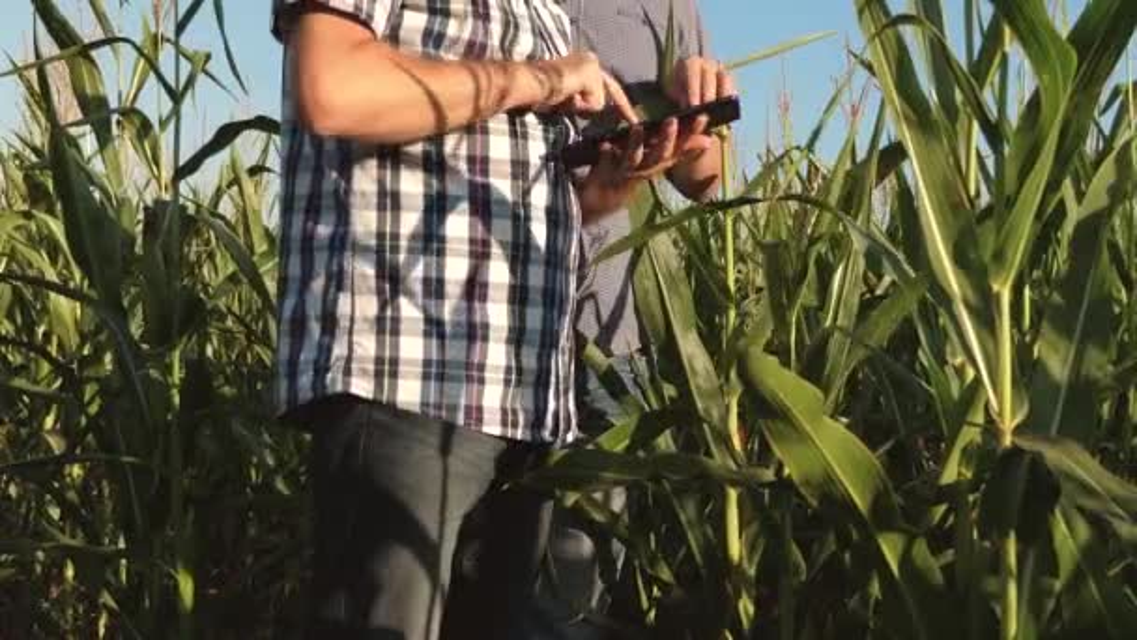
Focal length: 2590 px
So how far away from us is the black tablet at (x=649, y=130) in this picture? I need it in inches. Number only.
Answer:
117.7
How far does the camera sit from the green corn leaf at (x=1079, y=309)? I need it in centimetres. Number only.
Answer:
284.2
